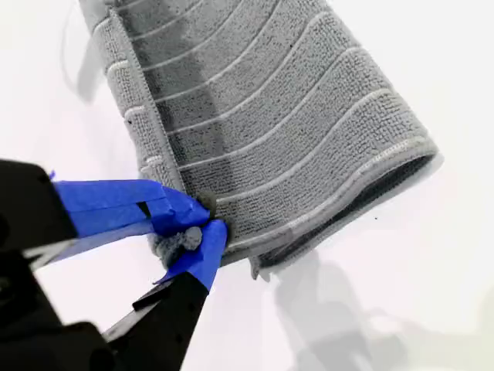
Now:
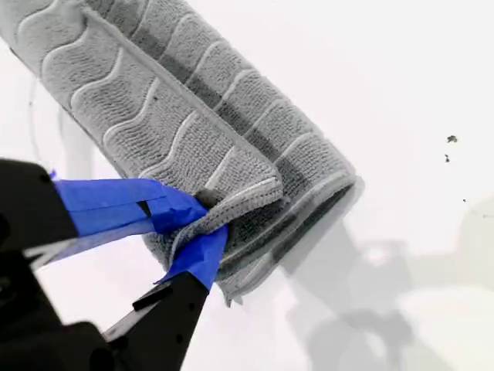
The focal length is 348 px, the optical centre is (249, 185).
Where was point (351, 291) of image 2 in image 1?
[370, 315]
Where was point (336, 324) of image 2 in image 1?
[342, 346]
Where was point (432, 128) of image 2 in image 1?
out of view
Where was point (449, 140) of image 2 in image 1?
out of view
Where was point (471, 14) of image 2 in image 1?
out of view
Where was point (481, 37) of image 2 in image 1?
out of view
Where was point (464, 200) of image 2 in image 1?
out of view
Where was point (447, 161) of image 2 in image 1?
out of view
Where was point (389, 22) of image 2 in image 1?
out of view
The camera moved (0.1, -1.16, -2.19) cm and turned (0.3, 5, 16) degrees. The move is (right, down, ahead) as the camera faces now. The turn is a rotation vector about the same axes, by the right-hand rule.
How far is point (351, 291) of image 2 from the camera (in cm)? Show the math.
Match in image 1: (370, 315)
Lens distortion: small
With the camera's turn undone = (370, 315) rotated by (-0.3, -5, -16) degrees = (368, 280)
Parallax in x = 368 - 351 = 17 px
Pixels from centre = 368 - 249 = 119 px
Depth = (focal length × move right - pixels from centre × move ahead) / parallax = (348 × 0.1 - 119 × (-2.19)) / 17 = (34.8 - (-260.61)) / 17 = 295.41 / 17 = 17.4 cm
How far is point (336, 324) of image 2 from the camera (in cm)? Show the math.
Match in image 1: (342, 346)
Lens distortion: small
With the camera's turn undone = (342, 346) rotated by (-0.3, -5, -16) degrees = (350, 317)
Parallax in x = 350 - 336 = 14 px
Pixels from centre = 350 - 249 = 101 px
Depth = (focal length × move right - pixels from centre × move ahead) / parallax = (348 × 0.1 - 101 × (-2.19)) / 14 = (34.8 - (-221.19)) / 14 = 255.99 / 14 = 18.3 cm
